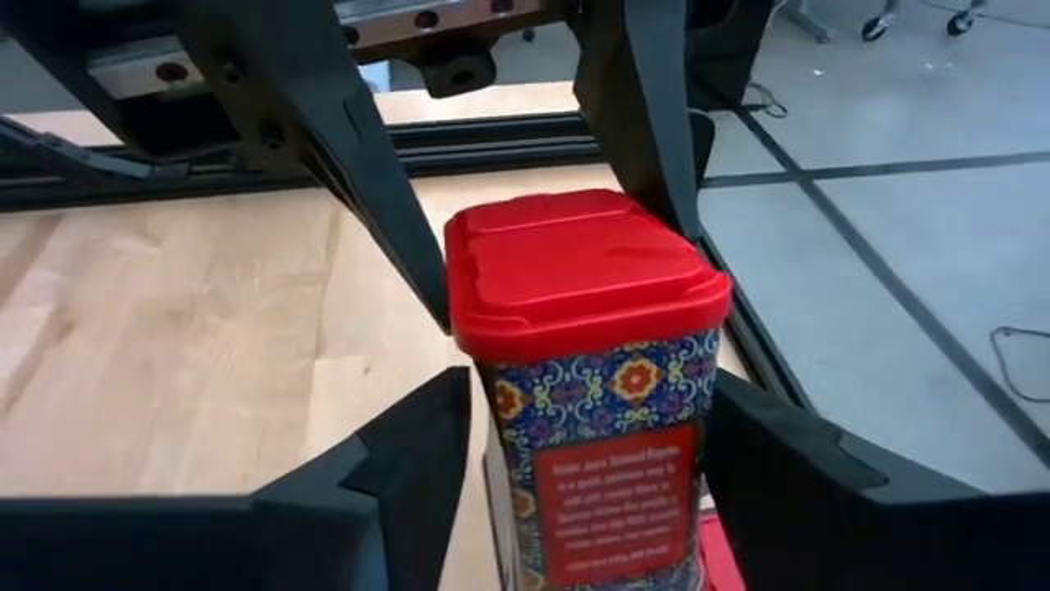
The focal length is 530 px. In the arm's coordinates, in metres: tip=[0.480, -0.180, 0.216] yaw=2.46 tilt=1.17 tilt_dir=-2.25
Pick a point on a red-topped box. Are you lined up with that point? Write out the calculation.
Red-topped box: pixel (588, 297)
Going straight down, the gripper lands at: (581, 387)
Error right in the picture ≈ -0.002 m
Error up in the picture ≈ -0.007 m (as if seen from straight overhead; perspective puts the point's pixel above the landing spot)
Picture right, in the arm's axes = (cos(yaw), sin(yaw)) = (cos(2.46), sin(2.46)) = (-0.777, 0.630)
Picture up, in the arm's axes = (-sin(yaw), cos(yaw)) = (-0.630, -0.777)
Move = error right × picture right + error up × picture up = -0.002 × (-0.777, 0.630) + (-0.007) × (-0.630, -0.777) = (0.006, 0.004) m
New position = tip + move = (0.480, -0.180) + (0.006, 0.004) = (0.486, -0.176) m
Distance to move = √(0.006² + 0.004²) = 0.007 m
Lined up (within 0.02 m)? 0.007 < 0.02, so yes
